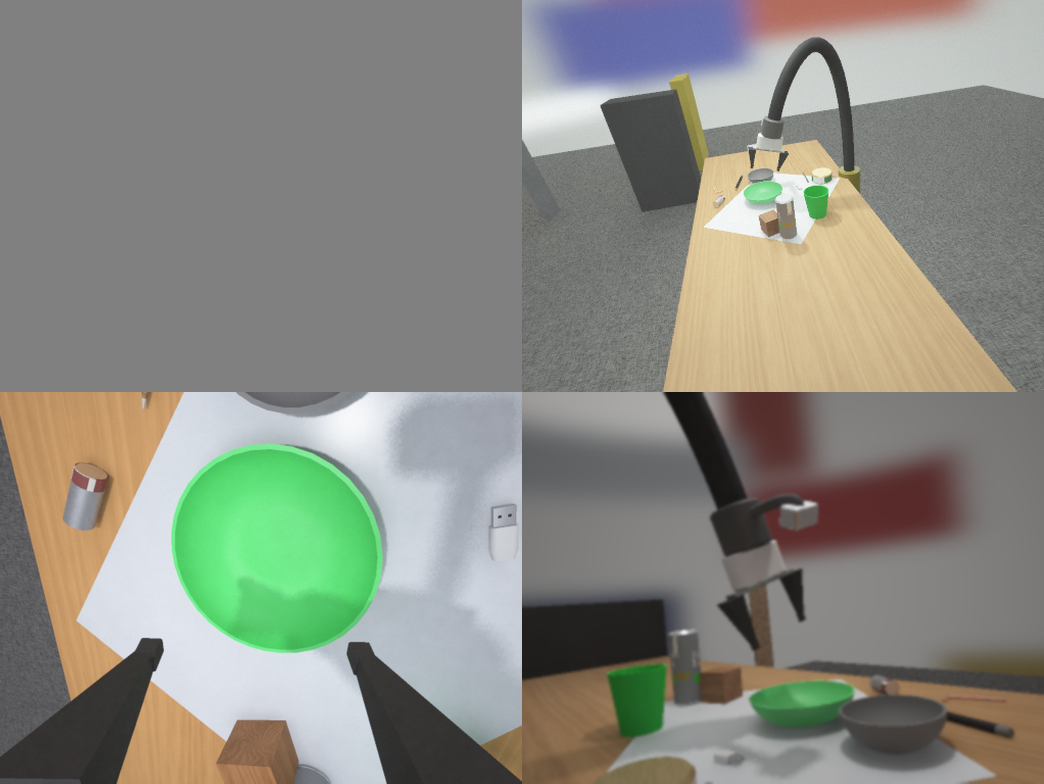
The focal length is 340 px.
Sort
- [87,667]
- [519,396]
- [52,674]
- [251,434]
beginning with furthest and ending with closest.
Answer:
[52,674] > [87,667] > [251,434] > [519,396]

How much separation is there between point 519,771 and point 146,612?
35.7 cm

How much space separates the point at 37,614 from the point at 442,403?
6.818 feet

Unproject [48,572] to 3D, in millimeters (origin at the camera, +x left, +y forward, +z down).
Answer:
(223, 359, -16)

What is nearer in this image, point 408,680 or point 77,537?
point 408,680

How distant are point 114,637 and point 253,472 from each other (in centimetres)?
24.2

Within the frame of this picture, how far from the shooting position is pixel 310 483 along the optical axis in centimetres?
23.0

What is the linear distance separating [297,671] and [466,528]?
0.176 meters

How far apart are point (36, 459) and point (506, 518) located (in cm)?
37.0

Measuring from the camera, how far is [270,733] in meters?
0.330

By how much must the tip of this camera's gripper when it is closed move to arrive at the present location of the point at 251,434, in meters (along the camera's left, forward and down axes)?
(0.005, 0.080, -0.135)

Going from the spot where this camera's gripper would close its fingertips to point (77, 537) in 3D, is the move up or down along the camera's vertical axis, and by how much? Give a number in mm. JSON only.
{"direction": "up", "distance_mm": 76}

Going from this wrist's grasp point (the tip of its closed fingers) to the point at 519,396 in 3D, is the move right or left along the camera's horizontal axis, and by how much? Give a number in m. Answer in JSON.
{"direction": "right", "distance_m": 0.146}

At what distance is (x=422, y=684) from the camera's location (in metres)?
0.279

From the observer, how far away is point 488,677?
10.23 inches

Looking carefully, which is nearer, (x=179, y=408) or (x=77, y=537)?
(x=179, y=408)

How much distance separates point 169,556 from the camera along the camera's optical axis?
0.304m

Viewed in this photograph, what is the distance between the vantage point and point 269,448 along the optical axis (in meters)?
0.205

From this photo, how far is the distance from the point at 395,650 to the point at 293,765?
0.536 feet

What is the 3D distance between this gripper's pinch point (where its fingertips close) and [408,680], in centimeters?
18.0

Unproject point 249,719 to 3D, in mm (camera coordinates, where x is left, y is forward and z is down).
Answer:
(12, 356, 137)

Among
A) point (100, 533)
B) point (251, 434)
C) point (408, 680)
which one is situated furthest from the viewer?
point (100, 533)

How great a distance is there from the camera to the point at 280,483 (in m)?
0.240

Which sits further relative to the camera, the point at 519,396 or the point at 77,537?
the point at 77,537

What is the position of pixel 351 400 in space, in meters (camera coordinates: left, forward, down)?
(-0.057, 0.214, -0.117)

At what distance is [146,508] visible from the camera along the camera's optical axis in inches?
11.44

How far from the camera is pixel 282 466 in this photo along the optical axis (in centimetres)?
22.6
